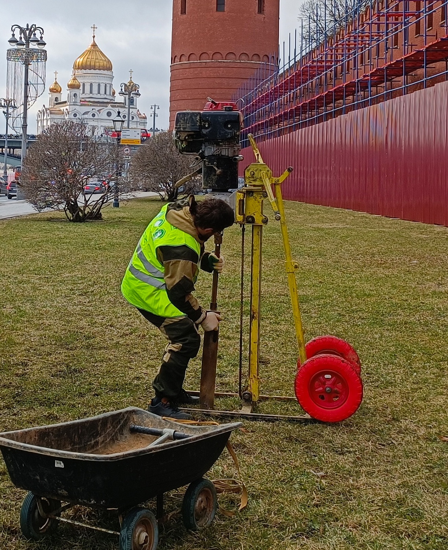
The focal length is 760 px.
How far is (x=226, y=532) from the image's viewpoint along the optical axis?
3.18 meters

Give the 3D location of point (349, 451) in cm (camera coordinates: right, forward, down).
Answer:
(67, 409, 95)

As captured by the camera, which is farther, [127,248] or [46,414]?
[127,248]

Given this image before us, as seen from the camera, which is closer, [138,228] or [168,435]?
[168,435]

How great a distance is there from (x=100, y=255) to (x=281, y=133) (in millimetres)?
32363

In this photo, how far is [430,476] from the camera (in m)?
3.75

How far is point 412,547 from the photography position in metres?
3.05

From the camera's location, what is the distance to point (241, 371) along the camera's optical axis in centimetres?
479

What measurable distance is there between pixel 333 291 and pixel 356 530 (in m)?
6.06

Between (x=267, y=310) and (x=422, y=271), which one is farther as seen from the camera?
(x=422, y=271)

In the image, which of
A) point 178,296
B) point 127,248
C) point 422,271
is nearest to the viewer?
point 178,296

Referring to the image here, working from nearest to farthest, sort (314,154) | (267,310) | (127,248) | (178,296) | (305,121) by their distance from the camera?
1. (178,296)
2. (267,310)
3. (127,248)
4. (314,154)
5. (305,121)

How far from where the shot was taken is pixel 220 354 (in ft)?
20.2

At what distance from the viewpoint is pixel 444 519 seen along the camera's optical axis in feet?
10.8

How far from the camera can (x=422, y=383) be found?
532 cm

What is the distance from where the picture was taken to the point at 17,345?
6.41m

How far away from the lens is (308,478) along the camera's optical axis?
371 cm

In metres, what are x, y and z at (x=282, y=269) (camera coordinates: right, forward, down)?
(0.86, 11.17, -0.08)

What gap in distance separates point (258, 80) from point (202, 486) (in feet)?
196

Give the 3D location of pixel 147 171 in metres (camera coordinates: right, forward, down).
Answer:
(-3.31, 32.97, -4.48)

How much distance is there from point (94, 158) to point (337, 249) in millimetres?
9179

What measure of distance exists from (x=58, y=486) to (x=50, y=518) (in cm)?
28

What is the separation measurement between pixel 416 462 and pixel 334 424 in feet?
2.20
